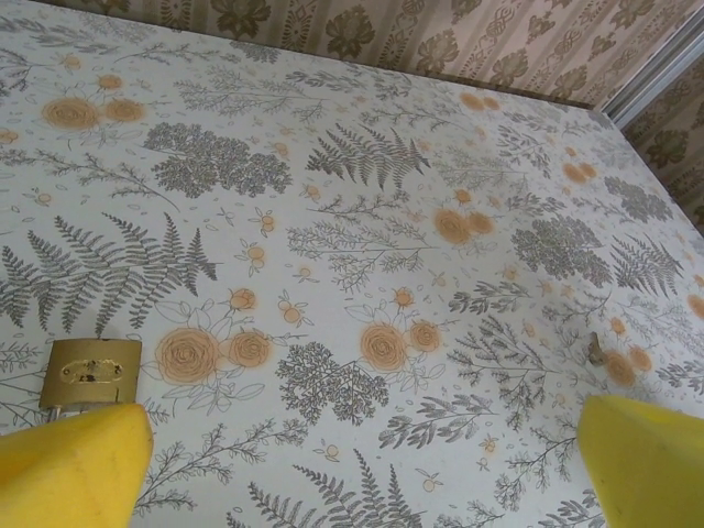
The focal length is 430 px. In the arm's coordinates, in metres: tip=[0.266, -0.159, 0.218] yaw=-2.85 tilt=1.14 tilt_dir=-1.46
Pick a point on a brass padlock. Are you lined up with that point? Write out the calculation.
Brass padlock: at (91, 373)
Going straight down, the gripper lands at: (234, 524)
Gap right in the image ≈ -0.095 m
Gap up in the image ≈ 0.069 m
Image right, in the arm's axes = (cos(yaw), sin(yaw)) = (cos(-2.85), sin(-2.85)) = (-0.958, -0.287)
Image up, in the arm's axes = (-sin(yaw), cos(yaw)) = (0.287, -0.958)
Move = gap right · image right + gap up · image up = -0.095 · (-0.958, -0.287) + 0.069 · (0.287, -0.958) = (0.111, -0.039) m
Target = tip + move = (0.266, -0.159) + (0.111, -0.039) = (0.377, -0.198) m
Distance to move = √(0.111² + (-0.039)²) = 0.118 m
Lined up (within 0.02 m)? 0.118 ≥ 0.02, so no
